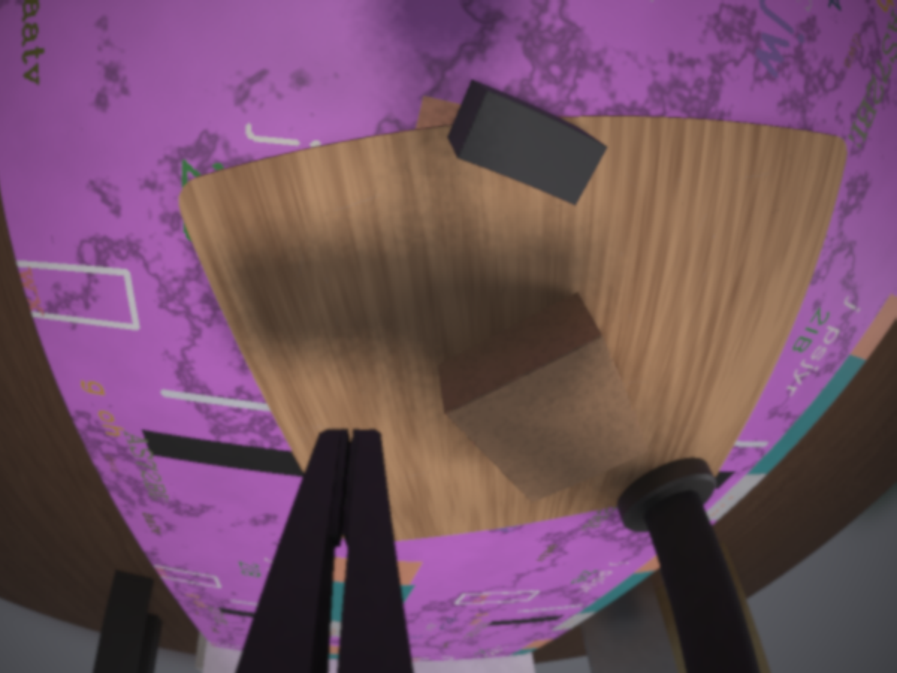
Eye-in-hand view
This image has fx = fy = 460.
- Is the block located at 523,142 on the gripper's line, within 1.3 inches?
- No.
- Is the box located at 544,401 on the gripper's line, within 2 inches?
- No.
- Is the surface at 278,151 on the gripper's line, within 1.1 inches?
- No.
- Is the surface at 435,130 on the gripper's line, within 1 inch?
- No.
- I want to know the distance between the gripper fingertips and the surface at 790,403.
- 14.6 inches.
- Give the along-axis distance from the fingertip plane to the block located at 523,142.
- 3.0 inches.
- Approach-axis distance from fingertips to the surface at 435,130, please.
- 4.1 inches.
